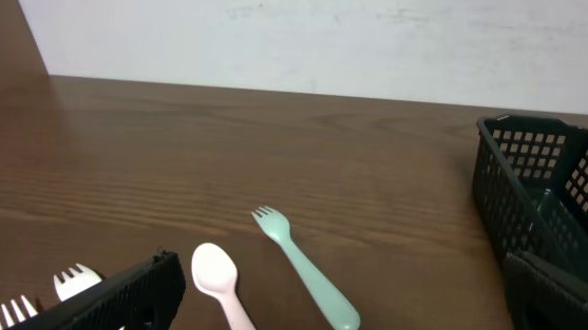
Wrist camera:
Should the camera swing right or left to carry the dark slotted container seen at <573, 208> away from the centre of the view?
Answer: Left.
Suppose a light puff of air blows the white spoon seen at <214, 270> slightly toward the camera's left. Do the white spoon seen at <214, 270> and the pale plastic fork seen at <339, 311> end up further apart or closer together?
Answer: Further apart.
